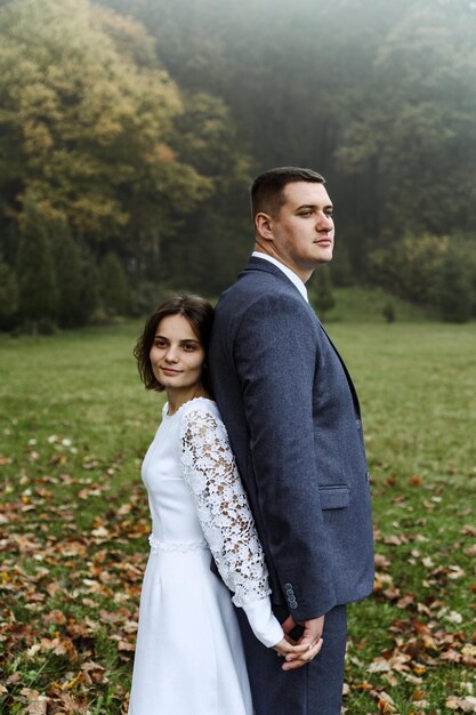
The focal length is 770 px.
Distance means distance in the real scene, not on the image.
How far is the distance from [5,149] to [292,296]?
35910 millimetres

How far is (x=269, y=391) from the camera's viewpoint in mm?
2107

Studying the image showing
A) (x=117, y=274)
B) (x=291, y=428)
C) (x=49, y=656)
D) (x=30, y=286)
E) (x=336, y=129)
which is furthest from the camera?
(x=336, y=129)

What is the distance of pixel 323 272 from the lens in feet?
104

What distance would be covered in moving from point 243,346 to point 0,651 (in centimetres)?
279

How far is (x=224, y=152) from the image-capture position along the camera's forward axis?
42312 millimetres

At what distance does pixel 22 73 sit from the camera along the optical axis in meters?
33.3

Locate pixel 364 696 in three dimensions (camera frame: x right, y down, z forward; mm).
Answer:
(674, 1799, 4098)

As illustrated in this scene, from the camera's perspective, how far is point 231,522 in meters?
2.23

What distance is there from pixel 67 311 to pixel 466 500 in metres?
22.1

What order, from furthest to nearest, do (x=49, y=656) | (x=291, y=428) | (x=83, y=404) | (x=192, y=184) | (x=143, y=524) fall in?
(x=192, y=184), (x=83, y=404), (x=143, y=524), (x=49, y=656), (x=291, y=428)

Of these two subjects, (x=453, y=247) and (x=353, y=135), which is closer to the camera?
(x=453, y=247)

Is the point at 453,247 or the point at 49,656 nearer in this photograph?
the point at 49,656

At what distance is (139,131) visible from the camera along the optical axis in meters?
34.9

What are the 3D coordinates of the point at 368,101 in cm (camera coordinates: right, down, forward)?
(735, -1448, 4356)

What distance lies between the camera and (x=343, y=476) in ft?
7.50

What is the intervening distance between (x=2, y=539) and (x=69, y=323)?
22.6 m

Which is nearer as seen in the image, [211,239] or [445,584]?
[445,584]

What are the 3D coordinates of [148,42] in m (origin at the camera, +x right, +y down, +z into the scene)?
(-4.65, -16.41, 40.22)

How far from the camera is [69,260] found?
90.8 ft

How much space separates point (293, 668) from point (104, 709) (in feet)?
5.97

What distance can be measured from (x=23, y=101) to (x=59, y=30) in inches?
145

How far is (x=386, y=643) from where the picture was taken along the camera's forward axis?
15.7 feet
